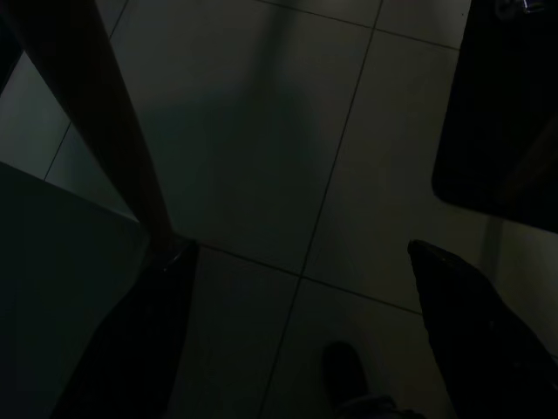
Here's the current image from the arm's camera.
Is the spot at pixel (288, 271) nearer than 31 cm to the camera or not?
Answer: No
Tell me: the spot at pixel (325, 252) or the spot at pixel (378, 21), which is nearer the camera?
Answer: The spot at pixel (325, 252)
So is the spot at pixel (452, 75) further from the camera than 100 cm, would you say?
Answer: No
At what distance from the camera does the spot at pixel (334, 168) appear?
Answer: 70.5 cm
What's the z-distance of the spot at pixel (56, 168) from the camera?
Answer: 74.0 cm
